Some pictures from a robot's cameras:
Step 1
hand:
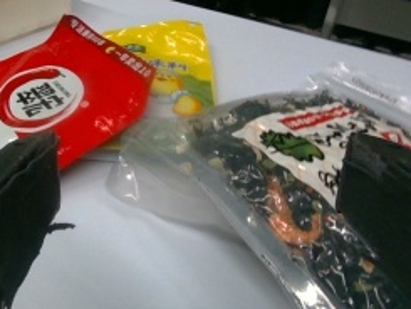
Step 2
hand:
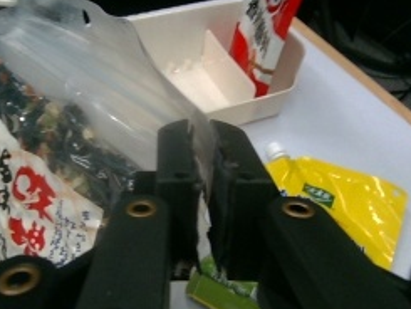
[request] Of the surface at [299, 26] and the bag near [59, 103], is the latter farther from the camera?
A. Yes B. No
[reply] B.
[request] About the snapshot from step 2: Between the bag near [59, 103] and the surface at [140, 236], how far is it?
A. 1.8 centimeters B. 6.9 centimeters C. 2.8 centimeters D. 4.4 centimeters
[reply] B.
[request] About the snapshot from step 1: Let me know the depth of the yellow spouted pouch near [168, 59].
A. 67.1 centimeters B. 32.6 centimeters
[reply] B.
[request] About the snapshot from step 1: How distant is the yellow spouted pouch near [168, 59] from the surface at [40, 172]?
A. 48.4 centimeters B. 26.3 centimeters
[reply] B.
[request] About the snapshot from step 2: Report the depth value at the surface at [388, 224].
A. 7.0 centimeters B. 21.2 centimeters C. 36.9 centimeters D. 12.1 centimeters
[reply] C.
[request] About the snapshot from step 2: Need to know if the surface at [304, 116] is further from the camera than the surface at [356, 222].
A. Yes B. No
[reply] A.
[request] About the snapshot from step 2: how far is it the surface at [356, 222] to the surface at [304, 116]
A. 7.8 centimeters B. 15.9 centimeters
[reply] B.
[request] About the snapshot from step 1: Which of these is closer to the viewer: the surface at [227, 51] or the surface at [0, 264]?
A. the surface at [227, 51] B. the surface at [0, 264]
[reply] B.
